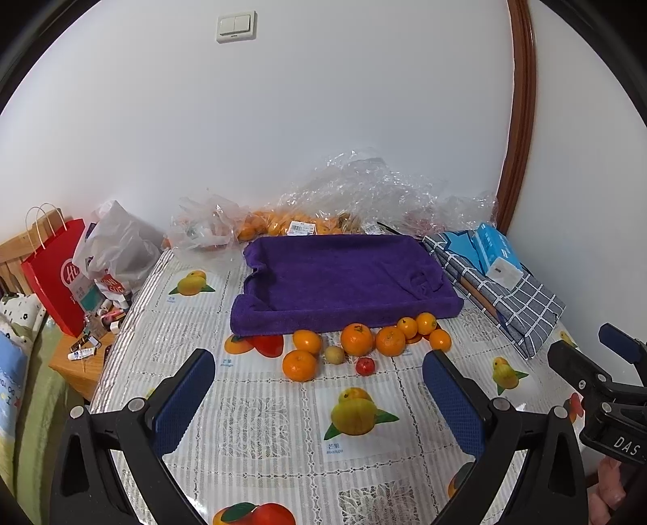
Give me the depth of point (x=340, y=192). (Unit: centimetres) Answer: ~57.0 cm
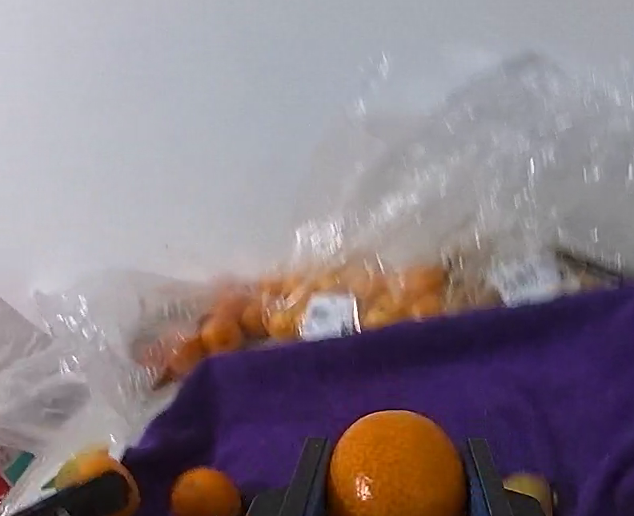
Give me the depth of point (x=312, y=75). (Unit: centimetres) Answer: ~43.2 cm
